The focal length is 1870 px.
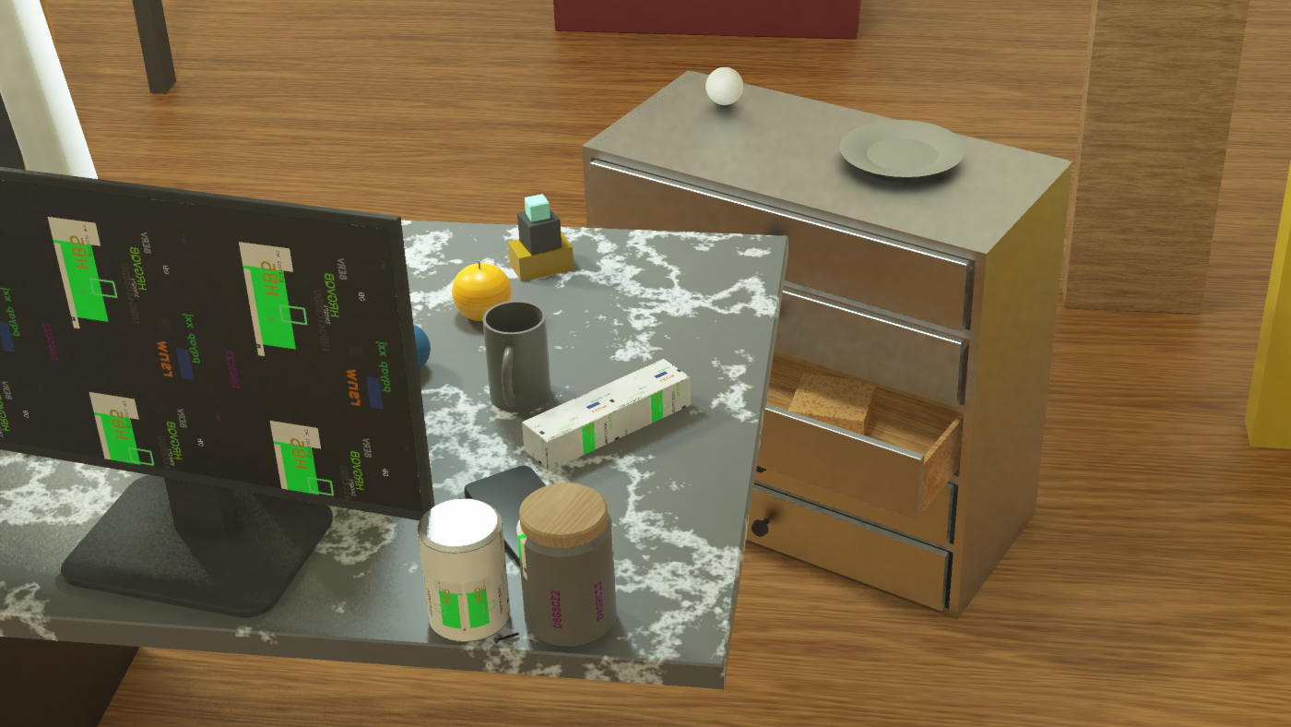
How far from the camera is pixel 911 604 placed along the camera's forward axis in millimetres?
2837

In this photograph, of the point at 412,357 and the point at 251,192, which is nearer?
the point at 412,357

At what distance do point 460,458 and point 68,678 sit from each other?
0.966 meters

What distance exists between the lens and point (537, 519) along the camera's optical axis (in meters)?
1.604

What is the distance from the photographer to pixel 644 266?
2207 mm

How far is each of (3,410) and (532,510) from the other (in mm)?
536

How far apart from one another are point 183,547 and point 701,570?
493mm

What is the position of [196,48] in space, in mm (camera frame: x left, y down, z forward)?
(1119, -786, 4664)

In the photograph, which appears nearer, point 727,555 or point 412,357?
point 412,357

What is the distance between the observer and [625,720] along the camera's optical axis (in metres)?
2.651

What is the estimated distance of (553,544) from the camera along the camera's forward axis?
5.220 ft

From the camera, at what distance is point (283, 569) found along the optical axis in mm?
1743

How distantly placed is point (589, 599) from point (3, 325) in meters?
0.592

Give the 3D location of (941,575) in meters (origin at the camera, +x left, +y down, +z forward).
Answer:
(-0.438, 0.313, 2.762)

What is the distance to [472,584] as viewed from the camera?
5.336ft

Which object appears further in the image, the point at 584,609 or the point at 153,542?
the point at 153,542

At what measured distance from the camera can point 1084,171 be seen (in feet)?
11.020
